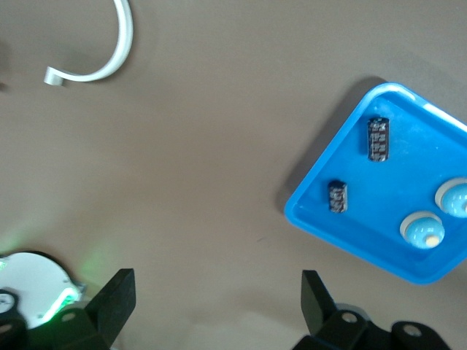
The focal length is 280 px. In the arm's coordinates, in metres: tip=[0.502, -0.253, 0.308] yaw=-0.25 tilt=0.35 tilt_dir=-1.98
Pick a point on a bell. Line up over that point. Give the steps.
Bell: pixel (423, 230)
Spot straight below the gripper: (239, 133)
Gap right in the picture ≈ 0.305 m
Gap up in the picture ≈ -0.156 m
Picture right, in the arm's axes = (cos(yaw), sin(yaw)) = (cos(-0.25), sin(-0.25)) = (0.969, -0.247)
Picture up, in the arm's axes = (-sin(yaw), cos(yaw)) = (0.247, 0.969)
Move = gap right × picture right + gap up × picture up = 0.305 × (0.969, -0.247) + (-0.156) × (0.247, 0.969) = (0.257, -0.226) m
Goal = tip + move = (0.502, -0.253) + (0.257, -0.226) = (0.759, -0.479) m
Distance to move = √(0.257² + (-0.226)²) = 0.342 m
Lined up before the move (within 0.02 m)? 0.342 ≥ 0.02, so no
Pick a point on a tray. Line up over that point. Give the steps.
Tray: pixel (328, 237)
Spot straight below the gripper: (239, 133)
Gap right in the picture ≈ 0.154 m
Gap up in the picture ≈ -0.177 m
Picture right, in the arm's axes = (cos(yaw), sin(yaw)) = (cos(-0.25), sin(-0.25)) = (0.969, -0.247)
Picture up, in the arm's axes = (-sin(yaw), cos(yaw)) = (0.247, 0.969)
Move = gap right × picture right + gap up × picture up = 0.154 × (0.969, -0.247) + (-0.177) × (0.247, 0.969) = (0.106, -0.210) m
Goal = tip + move = (0.502, -0.253) + (0.106, -0.210) = (0.608, -0.463) m
Distance to move = √(0.106² + (-0.210)²) = 0.235 m
Lined up before the move (within 0.02 m)? 0.235 ≥ 0.02, so no
